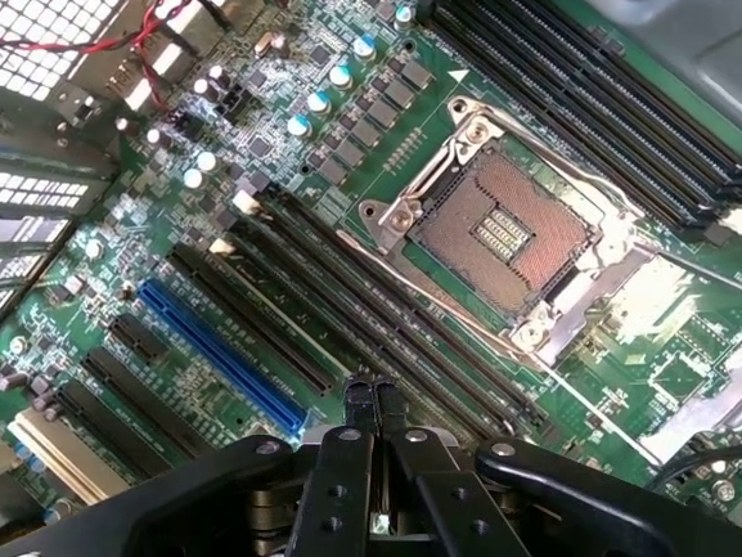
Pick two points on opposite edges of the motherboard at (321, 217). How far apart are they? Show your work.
Real span ≈ 26.8 cm
Opposite edges: (78, 227), (737, 201)
Apparent span = √((737 - 78)² + (227 - 201)²) = 660 px
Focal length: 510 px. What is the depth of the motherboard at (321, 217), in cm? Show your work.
Distance = focal length · real span / apparent span = 510 · 26.8 / 660 = 20.7 cm
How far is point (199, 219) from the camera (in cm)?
22.0
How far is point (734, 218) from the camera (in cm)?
18.1
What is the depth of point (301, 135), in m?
0.208
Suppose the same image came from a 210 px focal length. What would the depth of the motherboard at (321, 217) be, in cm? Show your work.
Distance = focal length · real span / apparent span = 210 · 26.8 / 660 = 8.5 cm
